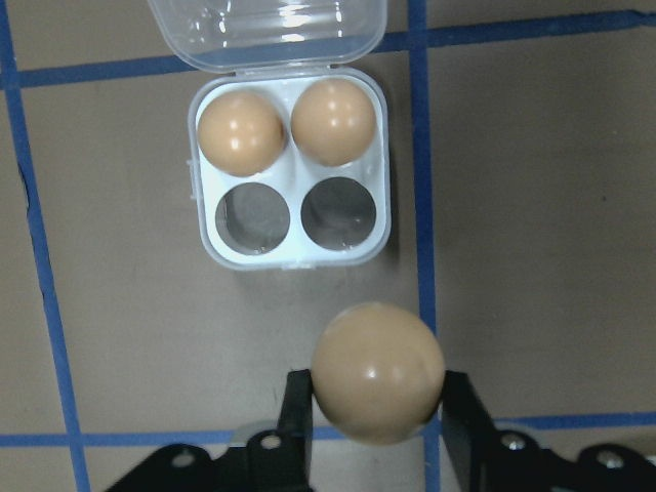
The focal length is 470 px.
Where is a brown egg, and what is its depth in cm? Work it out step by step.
Pixel: (376, 361)
Endpoints: (360, 440), (394, 305)
Size in pixels = sqrt((394 - 360)**2 + (440 - 305)**2) = 139 px
Real size ~ 4.3 cm
Depth = focal length * real size / size in pixels = 470 * 4.3 / 139 = 14.5 cm
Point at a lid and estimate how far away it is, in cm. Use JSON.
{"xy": [223, 36], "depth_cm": 24.4}
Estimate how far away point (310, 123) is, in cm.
21.7
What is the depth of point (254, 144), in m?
0.219
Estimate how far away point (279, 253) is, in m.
0.256
